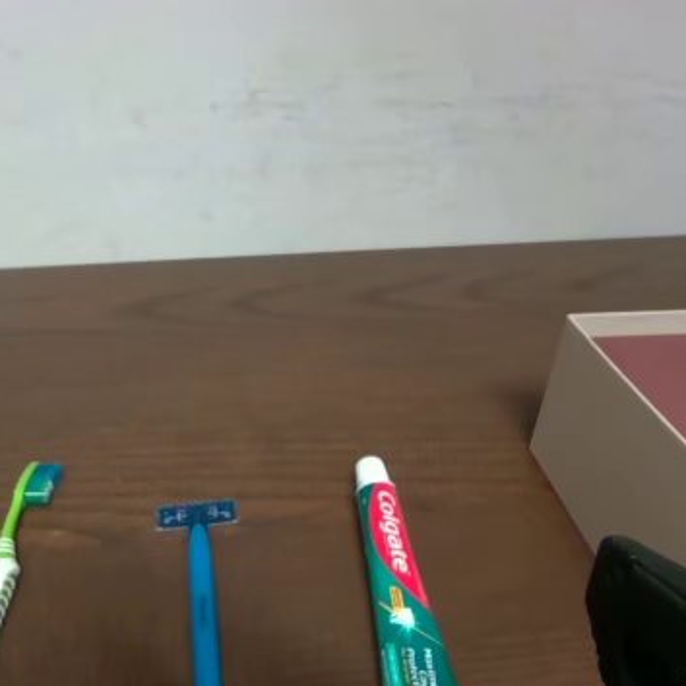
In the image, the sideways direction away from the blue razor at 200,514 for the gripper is right.
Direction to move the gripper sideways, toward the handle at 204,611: left.
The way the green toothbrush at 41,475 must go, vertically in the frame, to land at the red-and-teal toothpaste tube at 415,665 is down.
